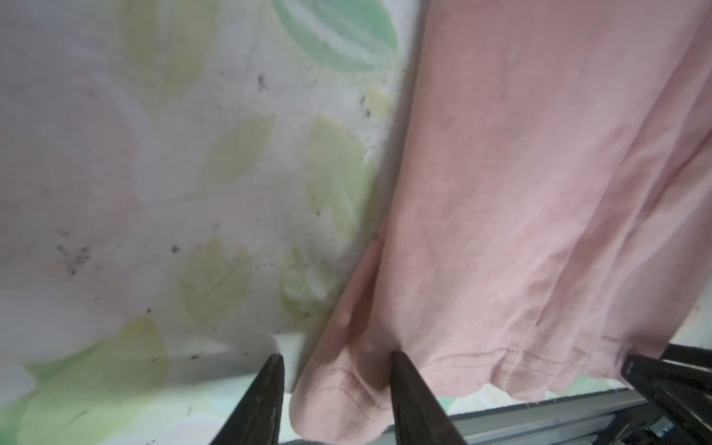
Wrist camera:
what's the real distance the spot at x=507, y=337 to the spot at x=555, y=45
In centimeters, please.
It comes to 11.1 centimetres.

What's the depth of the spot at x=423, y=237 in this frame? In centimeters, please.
9.0 centimetres.

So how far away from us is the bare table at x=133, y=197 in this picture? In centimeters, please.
I'd estimate 6.1 centimetres.

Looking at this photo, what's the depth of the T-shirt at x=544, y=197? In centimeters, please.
Roughly 9.6 centimetres from the viewpoint.

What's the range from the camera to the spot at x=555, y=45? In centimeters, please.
7.7 centimetres or so.

